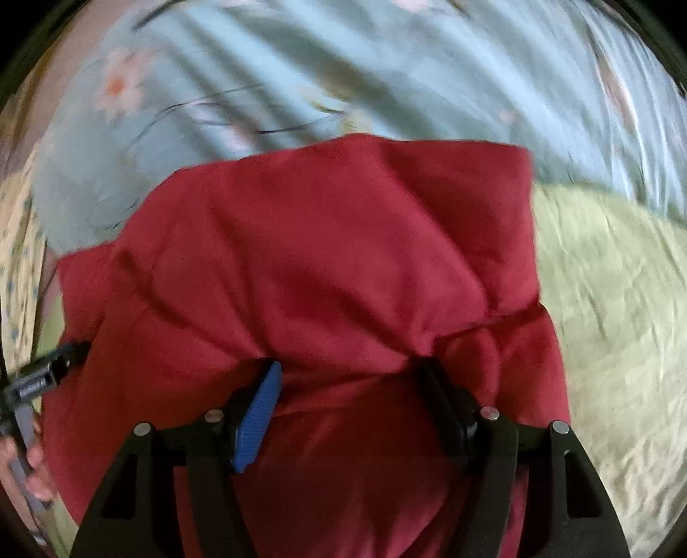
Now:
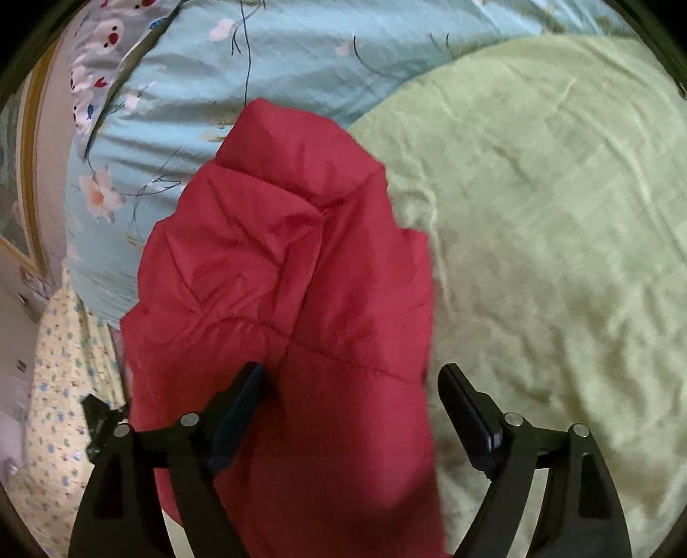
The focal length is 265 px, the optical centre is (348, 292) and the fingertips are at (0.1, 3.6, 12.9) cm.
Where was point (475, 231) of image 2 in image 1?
[570, 371]
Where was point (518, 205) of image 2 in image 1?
[598, 359]
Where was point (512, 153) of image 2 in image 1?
[600, 309]
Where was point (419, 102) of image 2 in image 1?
[538, 211]
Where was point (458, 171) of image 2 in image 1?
[561, 304]
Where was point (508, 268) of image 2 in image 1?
[582, 409]
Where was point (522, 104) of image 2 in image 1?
[611, 265]
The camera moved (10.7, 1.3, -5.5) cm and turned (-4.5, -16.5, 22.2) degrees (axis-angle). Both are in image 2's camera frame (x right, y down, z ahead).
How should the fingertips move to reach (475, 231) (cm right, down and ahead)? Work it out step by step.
Same point in image 1: (570, 371)
Lens distortion: too large to triangulate
Estimated depth ≈ 13.0 cm
Right of the camera ≈ 7.0 cm
Down from the camera ≈ -3.4 cm
Offset = (right, down, depth) - fingertips = (7.0, -3.4, 13.0) - (0.1, 3.6, 12.9) = (6.9, -7.0, 0.1) cm
Between the fingers? no
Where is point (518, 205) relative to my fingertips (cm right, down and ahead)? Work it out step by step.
Same point in image 1: (598, 359)
Lens distortion: too large to triangulate
Estimated depth ≈ 11.5 cm
Right of the camera ≈ 9.2 cm
Down from the camera ≈ -4.7 cm
Offset = (right, down, depth) - fingertips = (9.2, -4.7, 11.5) - (0.1, 3.6, 12.9) = (9.1, -8.3, -1.4) cm
Between the fingers? no
